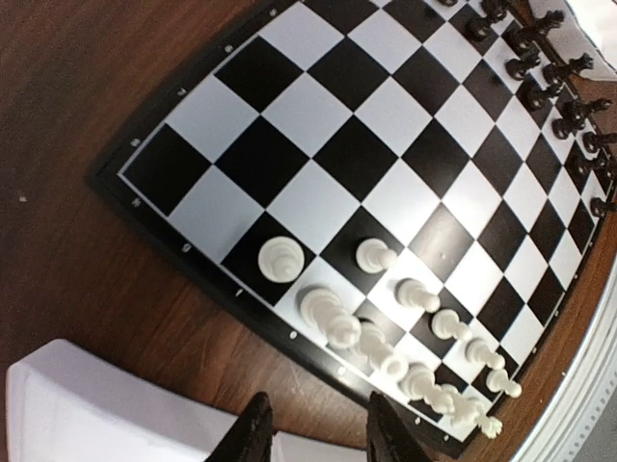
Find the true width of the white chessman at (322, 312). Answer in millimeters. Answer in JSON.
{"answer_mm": 14}
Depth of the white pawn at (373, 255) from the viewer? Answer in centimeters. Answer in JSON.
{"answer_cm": 14}
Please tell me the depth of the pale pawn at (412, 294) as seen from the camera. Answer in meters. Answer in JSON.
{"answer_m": 0.15}
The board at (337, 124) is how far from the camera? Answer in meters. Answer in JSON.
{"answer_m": 0.15}
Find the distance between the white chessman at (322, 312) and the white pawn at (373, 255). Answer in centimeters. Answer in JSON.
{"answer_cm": 3}
